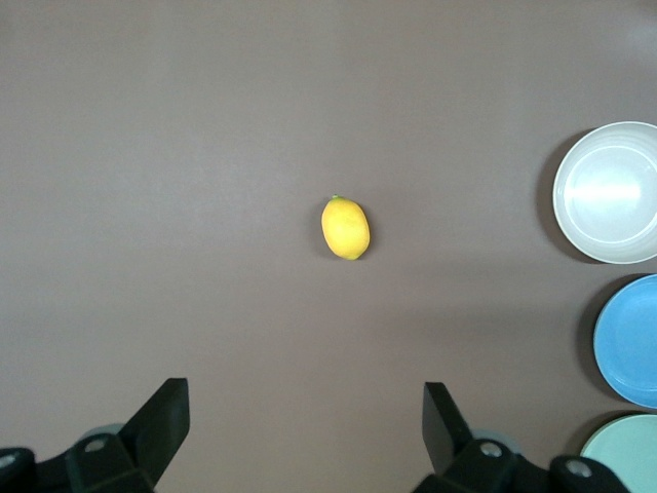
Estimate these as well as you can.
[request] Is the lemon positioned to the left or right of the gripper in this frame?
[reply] Right.
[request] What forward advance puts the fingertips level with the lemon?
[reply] 37.3 centimetres.
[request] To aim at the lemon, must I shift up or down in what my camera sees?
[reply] Up.
